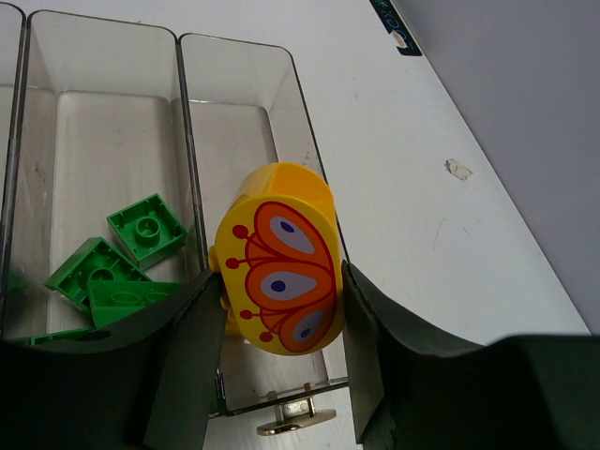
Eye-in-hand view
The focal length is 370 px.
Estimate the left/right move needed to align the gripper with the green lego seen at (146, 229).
Left by 0.085 meters
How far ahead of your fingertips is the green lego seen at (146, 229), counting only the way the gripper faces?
0.055 meters
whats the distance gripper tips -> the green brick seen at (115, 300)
0.089 meters
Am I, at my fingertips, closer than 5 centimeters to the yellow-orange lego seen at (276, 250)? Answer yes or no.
Yes
